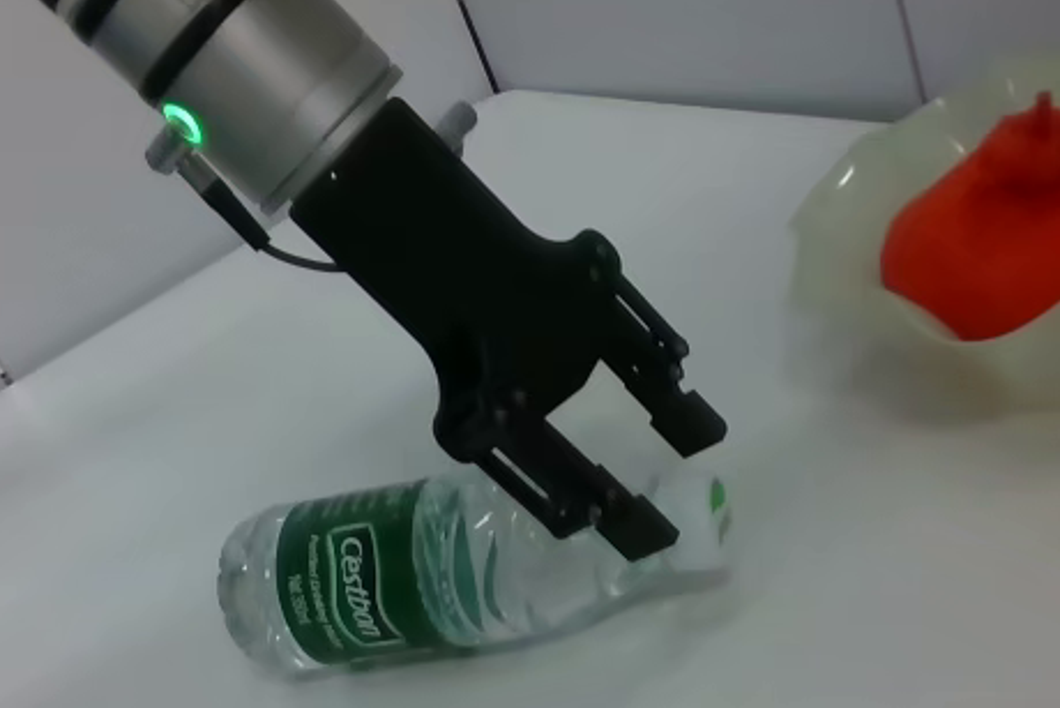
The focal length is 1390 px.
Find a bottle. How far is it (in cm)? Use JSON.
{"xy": [436, 589], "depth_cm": 45.0}
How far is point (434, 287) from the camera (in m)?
0.38
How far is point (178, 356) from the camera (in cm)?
83.4
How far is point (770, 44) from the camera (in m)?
0.76
